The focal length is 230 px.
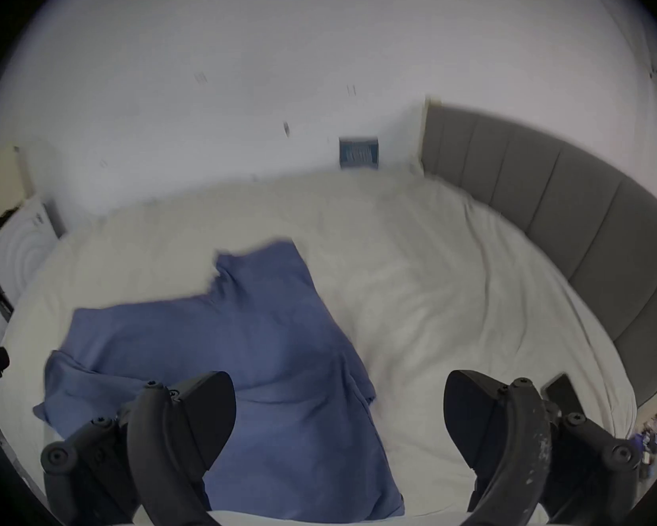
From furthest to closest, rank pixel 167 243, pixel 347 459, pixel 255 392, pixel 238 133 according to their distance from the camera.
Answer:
pixel 238 133, pixel 167 243, pixel 255 392, pixel 347 459

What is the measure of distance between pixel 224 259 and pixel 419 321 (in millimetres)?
358

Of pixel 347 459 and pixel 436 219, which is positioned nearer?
pixel 347 459

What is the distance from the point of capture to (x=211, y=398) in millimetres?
72

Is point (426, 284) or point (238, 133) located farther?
point (238, 133)

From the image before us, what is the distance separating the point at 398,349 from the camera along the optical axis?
0.919 feet

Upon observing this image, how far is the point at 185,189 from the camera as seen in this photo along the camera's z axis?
2.716ft

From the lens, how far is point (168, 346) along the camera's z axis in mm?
281

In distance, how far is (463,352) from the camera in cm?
26.1

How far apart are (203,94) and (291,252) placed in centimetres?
81.5

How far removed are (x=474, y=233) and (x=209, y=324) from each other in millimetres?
573

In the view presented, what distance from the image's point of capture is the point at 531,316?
27.6cm

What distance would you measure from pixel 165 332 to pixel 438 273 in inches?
19.13

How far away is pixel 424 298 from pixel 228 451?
0.353m

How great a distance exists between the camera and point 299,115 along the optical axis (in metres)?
0.789

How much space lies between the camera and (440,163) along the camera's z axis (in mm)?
714

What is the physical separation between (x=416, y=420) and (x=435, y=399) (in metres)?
0.037

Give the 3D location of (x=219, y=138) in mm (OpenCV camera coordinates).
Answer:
(-460, -519, 785)

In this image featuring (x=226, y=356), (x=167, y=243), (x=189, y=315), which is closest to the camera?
(x=226, y=356)

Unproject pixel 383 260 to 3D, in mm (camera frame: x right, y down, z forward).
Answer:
(102, -6, 413)

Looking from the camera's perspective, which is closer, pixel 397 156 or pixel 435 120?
pixel 435 120

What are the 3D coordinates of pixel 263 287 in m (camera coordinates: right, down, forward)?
(-0.106, 0.039, 0.357)

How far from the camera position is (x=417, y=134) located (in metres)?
0.883
